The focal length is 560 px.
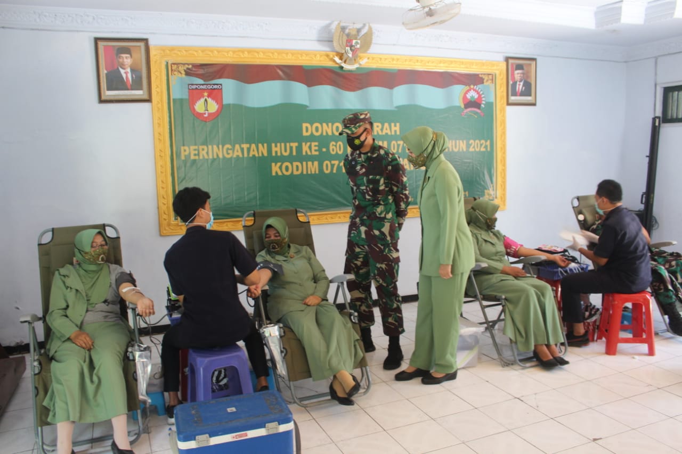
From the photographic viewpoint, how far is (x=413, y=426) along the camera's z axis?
2.93 m

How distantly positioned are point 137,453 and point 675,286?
3812mm

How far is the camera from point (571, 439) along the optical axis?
273 centimetres

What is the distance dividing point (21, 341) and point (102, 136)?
1680mm

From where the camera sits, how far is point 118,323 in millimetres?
3148

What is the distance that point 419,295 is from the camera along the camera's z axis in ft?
11.6

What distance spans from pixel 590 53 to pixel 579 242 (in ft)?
9.85

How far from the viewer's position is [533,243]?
598 centimetres

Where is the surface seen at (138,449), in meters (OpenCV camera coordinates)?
(-1.03, 1.13, 2.81)

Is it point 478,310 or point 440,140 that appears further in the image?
point 478,310

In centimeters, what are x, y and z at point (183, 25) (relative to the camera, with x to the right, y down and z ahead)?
(-124, -160, 439)

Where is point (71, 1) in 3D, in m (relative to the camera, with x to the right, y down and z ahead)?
(-1.91, -1.60, 3.94)

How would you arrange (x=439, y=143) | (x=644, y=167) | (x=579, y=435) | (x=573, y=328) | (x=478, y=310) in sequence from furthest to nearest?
(x=644, y=167), (x=478, y=310), (x=573, y=328), (x=439, y=143), (x=579, y=435)

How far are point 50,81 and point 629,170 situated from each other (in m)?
5.88

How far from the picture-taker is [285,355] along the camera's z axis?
3.12m

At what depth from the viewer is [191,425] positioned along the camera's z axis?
202cm

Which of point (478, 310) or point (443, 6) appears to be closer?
point (443, 6)

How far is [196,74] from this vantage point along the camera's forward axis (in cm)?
448

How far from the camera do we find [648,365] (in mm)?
3666

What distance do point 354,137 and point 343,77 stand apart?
5.06ft

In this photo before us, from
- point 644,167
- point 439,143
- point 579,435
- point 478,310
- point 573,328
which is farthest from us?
point 644,167

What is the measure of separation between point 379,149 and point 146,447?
7.37 ft

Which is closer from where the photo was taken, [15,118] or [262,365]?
[262,365]
